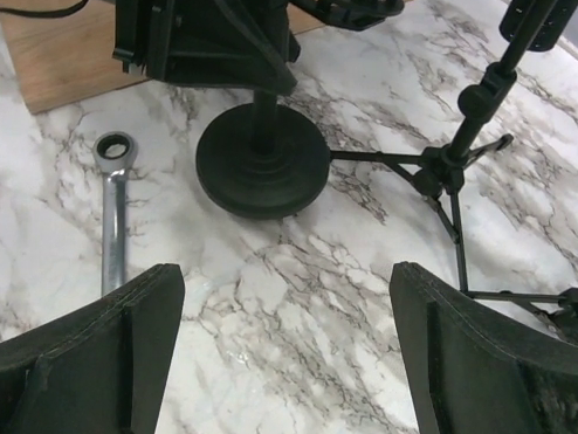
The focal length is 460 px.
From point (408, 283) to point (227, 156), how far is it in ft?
0.844

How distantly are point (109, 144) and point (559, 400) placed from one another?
428mm

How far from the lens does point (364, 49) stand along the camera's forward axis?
0.500 m

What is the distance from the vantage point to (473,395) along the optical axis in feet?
0.265

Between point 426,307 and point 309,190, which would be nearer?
point 426,307

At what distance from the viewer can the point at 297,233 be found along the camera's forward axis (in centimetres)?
39.3

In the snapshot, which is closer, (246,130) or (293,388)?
(293,388)

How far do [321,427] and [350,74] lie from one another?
0.341 m

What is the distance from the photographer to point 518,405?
0.063m

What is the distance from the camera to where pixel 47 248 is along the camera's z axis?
0.377 metres

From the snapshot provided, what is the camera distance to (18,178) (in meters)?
0.406

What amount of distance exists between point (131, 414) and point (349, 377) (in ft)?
0.838

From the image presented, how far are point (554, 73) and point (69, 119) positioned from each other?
512 millimetres

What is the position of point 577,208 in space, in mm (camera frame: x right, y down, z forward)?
(269, -8, 416)

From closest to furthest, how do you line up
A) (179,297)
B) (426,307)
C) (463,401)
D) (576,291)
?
(463,401) < (426,307) < (179,297) < (576,291)

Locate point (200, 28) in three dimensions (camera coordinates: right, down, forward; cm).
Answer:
(-4.8, -10.2, 24.8)

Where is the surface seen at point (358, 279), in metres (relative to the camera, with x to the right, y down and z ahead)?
(0.057, 0.051, 0.375)

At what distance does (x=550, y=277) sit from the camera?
382mm

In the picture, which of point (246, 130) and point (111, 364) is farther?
point (246, 130)

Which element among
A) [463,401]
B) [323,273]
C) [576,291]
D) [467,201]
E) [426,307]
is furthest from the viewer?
[467,201]

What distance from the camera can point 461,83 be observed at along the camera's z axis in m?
0.485

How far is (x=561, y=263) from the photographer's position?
15.31 inches

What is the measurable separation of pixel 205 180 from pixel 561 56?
0.435 metres
